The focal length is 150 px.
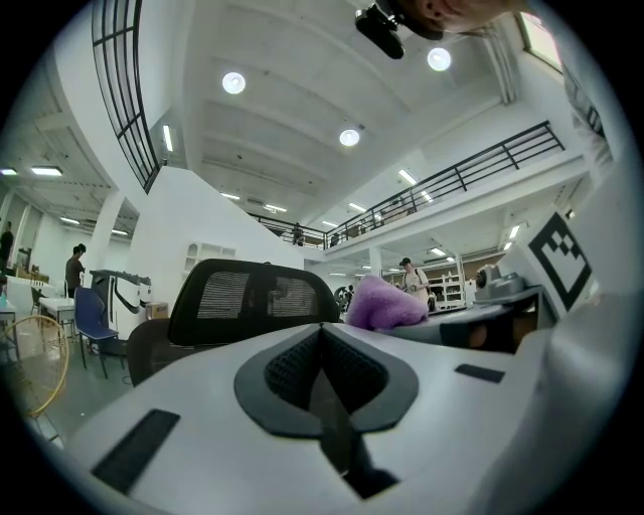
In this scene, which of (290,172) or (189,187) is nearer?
(189,187)

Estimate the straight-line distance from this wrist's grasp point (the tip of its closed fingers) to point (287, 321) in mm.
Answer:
224

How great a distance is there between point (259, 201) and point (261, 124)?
3866 millimetres

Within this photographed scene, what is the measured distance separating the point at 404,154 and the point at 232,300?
5.285 meters

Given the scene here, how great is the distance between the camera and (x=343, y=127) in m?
3.864

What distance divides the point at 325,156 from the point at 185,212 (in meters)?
4.794

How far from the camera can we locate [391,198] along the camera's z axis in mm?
3749

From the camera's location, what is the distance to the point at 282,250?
3517 mm

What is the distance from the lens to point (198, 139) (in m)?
3.479

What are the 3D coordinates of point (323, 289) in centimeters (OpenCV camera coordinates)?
(0.8, 9.0, 35.9)

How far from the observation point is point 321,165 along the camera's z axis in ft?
17.821

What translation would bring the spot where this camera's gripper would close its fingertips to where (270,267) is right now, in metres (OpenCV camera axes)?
(-0.114, -0.021, 0.204)

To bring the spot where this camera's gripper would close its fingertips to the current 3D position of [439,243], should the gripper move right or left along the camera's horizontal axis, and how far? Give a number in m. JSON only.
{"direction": "right", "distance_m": 3.513}

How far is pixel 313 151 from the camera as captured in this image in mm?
4860

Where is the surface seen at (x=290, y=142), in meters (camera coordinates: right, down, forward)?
(-1.024, -3.797, 4.514)

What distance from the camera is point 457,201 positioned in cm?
217.5

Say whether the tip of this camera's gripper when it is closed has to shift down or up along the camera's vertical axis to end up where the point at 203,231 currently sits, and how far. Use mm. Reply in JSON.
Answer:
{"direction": "up", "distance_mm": 451}

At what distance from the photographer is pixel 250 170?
5.468 metres

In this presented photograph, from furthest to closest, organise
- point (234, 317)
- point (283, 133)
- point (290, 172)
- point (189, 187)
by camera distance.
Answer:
point (290, 172) → point (283, 133) → point (189, 187) → point (234, 317)

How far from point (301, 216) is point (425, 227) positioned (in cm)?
669.6

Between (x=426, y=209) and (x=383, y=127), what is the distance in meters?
3.065

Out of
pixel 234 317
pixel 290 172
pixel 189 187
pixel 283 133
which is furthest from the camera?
pixel 290 172

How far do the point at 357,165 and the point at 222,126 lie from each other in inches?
190.97

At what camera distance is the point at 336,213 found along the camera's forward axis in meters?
7.827

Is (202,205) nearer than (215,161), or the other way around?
(202,205)

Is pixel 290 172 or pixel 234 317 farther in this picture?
pixel 290 172

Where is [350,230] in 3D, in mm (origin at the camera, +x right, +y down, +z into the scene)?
(1096, -761, 5321)
